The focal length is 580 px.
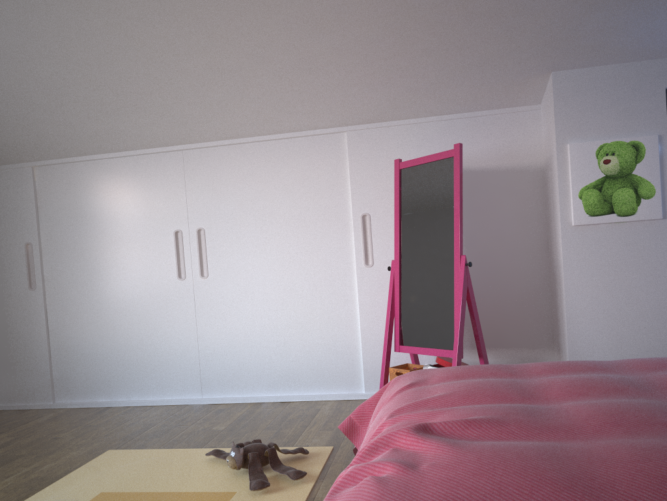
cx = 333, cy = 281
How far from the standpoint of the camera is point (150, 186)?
3.97 metres

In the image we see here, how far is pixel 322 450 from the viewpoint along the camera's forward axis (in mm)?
2770

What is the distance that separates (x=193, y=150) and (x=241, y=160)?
353 mm

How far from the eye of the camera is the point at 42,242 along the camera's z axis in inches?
162

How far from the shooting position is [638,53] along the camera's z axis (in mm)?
2977

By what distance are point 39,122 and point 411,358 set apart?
2.68m

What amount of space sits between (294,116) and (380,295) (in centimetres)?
124

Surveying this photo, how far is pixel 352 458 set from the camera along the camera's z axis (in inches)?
104

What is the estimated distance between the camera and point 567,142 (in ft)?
10.3

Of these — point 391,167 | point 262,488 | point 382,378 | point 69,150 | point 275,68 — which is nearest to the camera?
point 262,488

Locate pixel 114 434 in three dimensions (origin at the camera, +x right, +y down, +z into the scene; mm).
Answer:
(-1273, 880, 3349)

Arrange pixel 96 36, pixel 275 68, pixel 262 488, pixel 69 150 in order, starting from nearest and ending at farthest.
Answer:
pixel 262 488
pixel 96 36
pixel 275 68
pixel 69 150

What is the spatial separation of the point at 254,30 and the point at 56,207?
2.21 meters

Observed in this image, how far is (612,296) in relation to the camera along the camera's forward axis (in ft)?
10.2

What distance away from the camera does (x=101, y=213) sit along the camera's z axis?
4038 mm

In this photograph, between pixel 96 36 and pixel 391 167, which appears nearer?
pixel 96 36

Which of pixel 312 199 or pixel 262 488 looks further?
pixel 312 199

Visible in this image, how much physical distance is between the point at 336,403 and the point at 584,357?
4.93 feet

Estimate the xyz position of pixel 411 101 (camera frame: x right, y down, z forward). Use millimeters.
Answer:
(462, -1063, 3394)

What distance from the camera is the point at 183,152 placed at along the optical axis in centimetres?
391

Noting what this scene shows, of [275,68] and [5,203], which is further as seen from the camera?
[5,203]

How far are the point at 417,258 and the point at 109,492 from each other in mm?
1953

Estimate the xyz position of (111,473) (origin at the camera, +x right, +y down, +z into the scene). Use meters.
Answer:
(-1.02, 0.88, 2.65)
